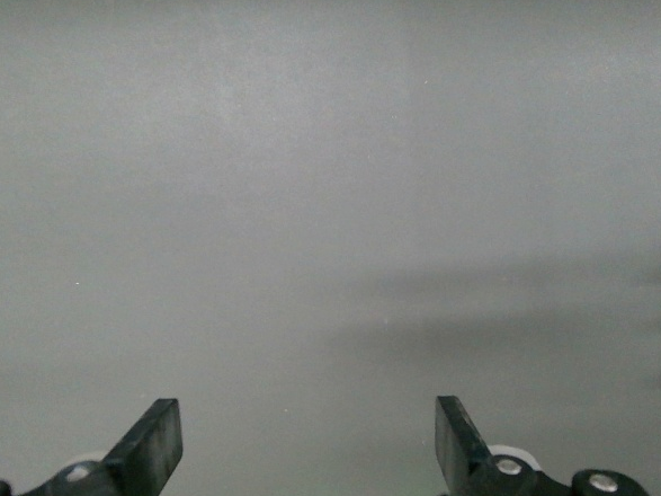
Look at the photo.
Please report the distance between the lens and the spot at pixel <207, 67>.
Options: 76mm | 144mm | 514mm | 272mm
514mm
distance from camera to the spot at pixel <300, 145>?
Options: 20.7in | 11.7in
20.7in
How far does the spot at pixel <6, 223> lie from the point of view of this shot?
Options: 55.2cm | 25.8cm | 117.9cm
55.2cm
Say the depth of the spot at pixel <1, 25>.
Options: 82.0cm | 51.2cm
51.2cm
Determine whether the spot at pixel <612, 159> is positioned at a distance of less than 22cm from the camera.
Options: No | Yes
No
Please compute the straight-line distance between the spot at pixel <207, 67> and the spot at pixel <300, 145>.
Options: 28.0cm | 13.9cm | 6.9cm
13.9cm
